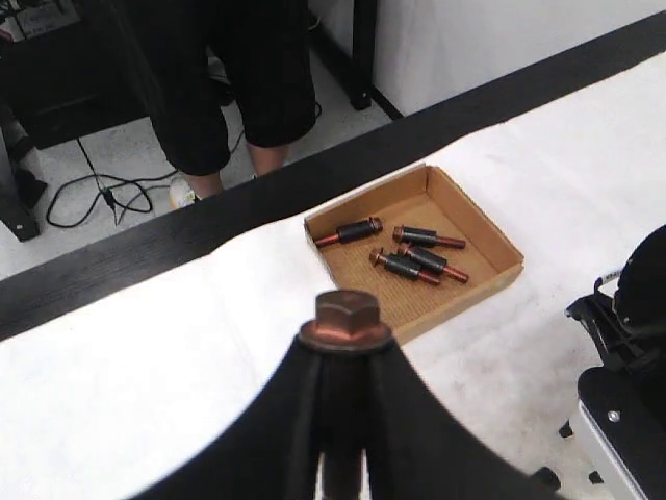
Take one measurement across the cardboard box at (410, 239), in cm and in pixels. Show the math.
True span ≈ 15.8 cm
Edges: (379, 184), (453, 316)
Span in pixels = √((453 − 379)² + (316 − 184)²) = 151 px
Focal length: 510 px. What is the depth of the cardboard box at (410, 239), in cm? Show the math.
Depth = focal length × true span / span in pixels = 510 × 15.8 / 151 = 53.4 cm
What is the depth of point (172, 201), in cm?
148.8
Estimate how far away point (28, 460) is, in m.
0.420
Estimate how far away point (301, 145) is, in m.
1.638
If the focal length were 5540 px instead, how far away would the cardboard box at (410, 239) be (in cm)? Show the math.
Depth = focal length × true span / span in pixels = 5540 × 15.8 / 151 = 579.7 cm
